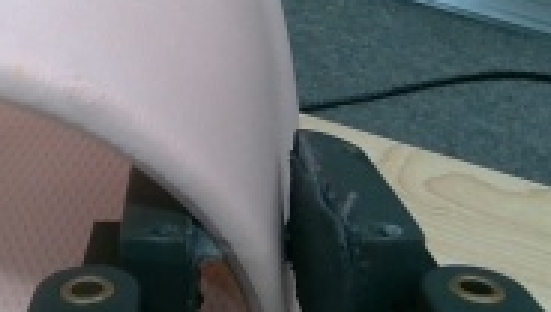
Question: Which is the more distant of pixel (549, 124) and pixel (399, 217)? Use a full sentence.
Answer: Comparing pixel (549, 124) with pixel (399, 217), the object at greater depth is pixel (549, 124).

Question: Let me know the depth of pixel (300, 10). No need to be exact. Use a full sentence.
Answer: From where the picture was taken, pixel (300, 10) is about 1.17 meters away.

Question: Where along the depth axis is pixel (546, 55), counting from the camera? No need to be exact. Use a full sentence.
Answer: Pixel (546, 55) has a depth from the camera of 1.21 meters.

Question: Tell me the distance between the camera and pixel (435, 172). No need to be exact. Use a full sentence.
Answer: The depth at pixel (435, 172) is 0.35 meters.

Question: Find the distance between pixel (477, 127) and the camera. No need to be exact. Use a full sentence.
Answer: The depth of pixel (477, 127) is 1.12 meters.

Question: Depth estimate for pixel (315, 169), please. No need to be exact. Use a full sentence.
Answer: Relative to the camera, pixel (315, 169) sits at a depth of 0.09 meters.

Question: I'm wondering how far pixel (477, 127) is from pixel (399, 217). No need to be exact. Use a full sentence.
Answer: From pixel (399, 217) to pixel (477, 127) it is 1.09 meters.

